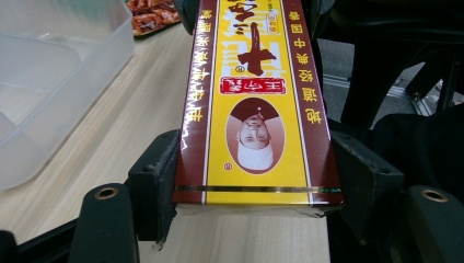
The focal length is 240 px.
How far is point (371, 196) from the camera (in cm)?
6.8
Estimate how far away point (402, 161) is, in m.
0.27
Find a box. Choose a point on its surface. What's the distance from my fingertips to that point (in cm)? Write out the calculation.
Where the fingertips would meet: pixel (252, 147), depth ~ 11.4 cm
Box: pixel (256, 160), depth ~ 8.6 cm
Ahead = object depth - fingertip depth = 8.6 - 11.4 = -2.8 cm
Right of the fingertips ~ -0.1 cm
Down from the fingertips ~ 0.3 cm
Straight-line distance = sqrt(ahead**2 + right**2 + down**2) = sqrt((-2.8)**2 + (-0.1)**2 + 0.3**2) = 2.8 cm
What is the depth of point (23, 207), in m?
0.17
